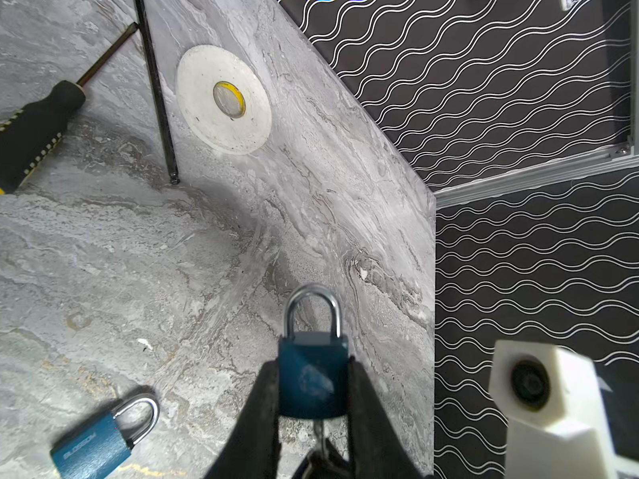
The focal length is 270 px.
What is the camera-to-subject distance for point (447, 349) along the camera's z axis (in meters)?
0.659

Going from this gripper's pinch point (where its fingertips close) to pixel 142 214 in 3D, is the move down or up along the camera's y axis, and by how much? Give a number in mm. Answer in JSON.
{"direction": "up", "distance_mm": 67}

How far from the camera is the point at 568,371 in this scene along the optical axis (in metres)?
0.113

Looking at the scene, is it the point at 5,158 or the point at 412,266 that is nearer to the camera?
the point at 5,158

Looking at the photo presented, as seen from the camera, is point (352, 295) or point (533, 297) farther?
point (533, 297)

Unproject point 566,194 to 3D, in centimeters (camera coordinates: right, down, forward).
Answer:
(55.3, -9.4, 60.6)

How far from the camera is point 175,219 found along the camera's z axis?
259 millimetres

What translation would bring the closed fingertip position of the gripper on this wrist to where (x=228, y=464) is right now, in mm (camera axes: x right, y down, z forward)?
(-15, -5, -43)

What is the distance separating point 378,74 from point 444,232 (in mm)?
459

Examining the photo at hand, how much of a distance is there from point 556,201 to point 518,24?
0.385 meters

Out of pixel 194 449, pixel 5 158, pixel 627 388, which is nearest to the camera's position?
pixel 627 388

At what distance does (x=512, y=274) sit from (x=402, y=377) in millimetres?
345

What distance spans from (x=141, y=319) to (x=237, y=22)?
0.354 m

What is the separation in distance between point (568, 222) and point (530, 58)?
337 mm

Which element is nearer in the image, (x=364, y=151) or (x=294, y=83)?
(x=294, y=83)

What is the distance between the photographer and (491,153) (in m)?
0.637

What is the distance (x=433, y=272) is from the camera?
0.684 metres

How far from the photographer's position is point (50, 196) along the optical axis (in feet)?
0.646

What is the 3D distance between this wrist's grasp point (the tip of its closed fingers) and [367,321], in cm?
38.5

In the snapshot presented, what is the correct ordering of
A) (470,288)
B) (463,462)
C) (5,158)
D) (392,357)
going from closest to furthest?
1. (5,158)
2. (392,357)
3. (463,462)
4. (470,288)

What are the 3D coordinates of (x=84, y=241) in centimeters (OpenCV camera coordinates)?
(-18.6, 0.1, 20.9)

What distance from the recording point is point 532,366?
125mm

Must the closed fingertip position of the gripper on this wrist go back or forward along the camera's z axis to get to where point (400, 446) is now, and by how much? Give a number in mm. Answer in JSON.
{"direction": "back", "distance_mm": 35}

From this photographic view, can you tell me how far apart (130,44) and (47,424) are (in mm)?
301

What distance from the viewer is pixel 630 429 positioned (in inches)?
4.32

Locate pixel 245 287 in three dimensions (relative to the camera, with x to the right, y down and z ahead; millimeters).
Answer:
(-84, 50, 306)

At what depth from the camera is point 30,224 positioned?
18.9 centimetres
